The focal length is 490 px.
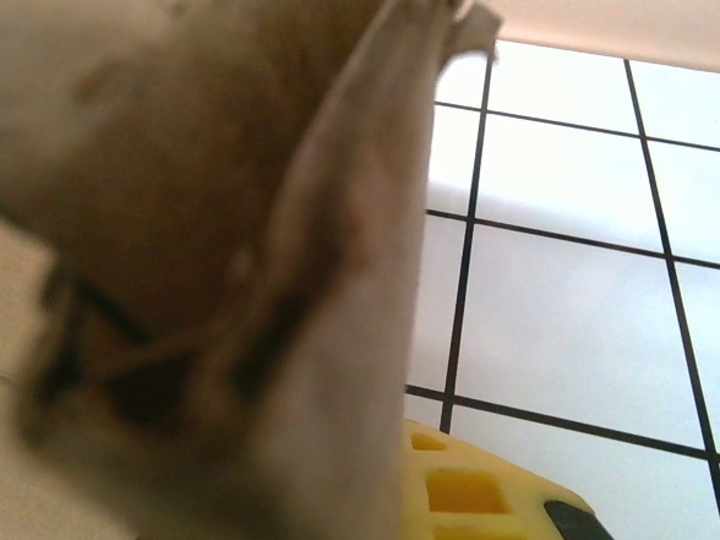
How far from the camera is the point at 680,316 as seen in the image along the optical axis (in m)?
0.217

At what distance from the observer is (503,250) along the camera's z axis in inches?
9.36

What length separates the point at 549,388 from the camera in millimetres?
193

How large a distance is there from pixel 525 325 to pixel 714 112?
9.25 inches

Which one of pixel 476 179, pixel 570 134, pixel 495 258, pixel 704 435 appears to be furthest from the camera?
pixel 570 134

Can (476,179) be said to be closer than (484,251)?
No

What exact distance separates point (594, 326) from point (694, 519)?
79mm

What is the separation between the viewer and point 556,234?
0.245 m

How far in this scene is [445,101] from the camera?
31.6 centimetres

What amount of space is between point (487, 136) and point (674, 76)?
16.8cm

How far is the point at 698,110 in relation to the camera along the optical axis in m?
0.319

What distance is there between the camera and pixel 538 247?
239mm

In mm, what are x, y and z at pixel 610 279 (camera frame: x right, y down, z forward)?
(119, 5, 228)

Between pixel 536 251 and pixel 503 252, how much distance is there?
0.017 m

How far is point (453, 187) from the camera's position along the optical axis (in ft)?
0.866

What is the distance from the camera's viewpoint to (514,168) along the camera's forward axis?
27.6cm

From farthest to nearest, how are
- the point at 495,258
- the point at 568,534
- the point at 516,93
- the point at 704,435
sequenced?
the point at 516,93 → the point at 495,258 → the point at 704,435 → the point at 568,534

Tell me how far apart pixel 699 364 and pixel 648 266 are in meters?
0.053

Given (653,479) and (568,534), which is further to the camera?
(653,479)

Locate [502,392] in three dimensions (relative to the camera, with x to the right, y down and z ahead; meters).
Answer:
(0.057, 0.049, 0.191)

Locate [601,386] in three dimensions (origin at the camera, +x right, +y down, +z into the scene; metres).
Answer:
(0.098, 0.047, 0.194)

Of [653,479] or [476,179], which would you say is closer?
[653,479]

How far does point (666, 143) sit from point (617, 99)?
0.160ft
